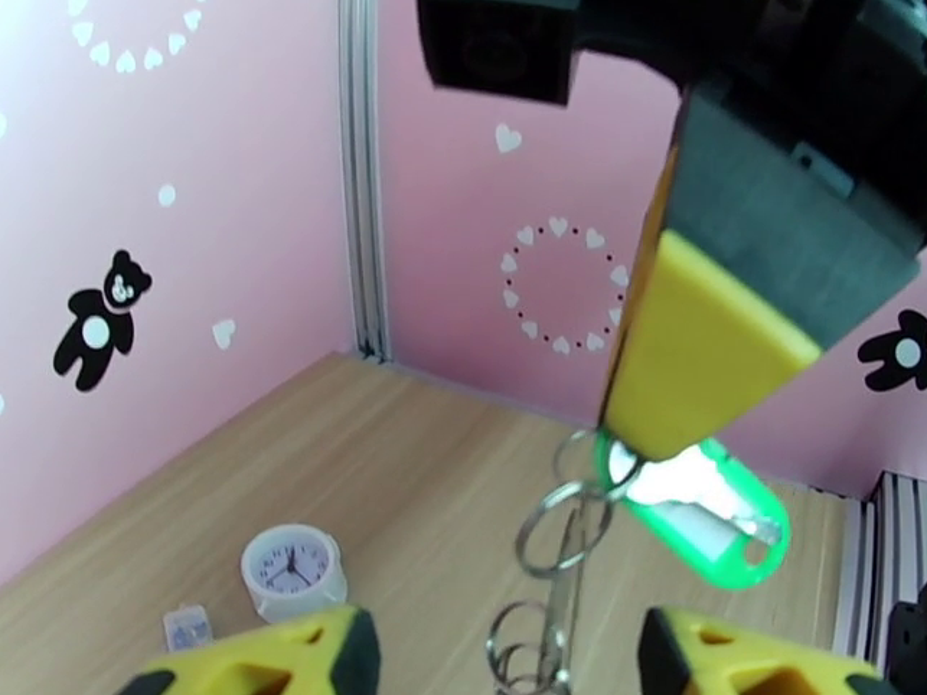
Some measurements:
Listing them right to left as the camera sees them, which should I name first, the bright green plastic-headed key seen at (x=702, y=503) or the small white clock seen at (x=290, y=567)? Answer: the bright green plastic-headed key
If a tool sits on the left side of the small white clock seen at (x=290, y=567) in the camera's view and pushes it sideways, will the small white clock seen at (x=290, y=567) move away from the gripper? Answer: no
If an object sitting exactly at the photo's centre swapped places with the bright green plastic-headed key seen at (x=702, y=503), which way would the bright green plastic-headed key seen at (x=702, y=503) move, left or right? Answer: left
